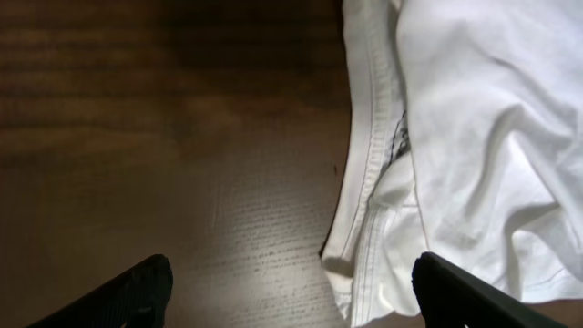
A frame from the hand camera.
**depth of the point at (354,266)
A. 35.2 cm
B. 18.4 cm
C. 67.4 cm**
B.

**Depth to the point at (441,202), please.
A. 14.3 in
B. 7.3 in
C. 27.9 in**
B.

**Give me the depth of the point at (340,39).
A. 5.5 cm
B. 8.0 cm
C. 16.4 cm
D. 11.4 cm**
C.

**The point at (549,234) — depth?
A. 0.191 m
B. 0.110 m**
A.

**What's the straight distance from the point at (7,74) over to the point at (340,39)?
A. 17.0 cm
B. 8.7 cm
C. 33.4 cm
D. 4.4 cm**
A.

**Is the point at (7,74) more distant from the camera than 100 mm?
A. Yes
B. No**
A.

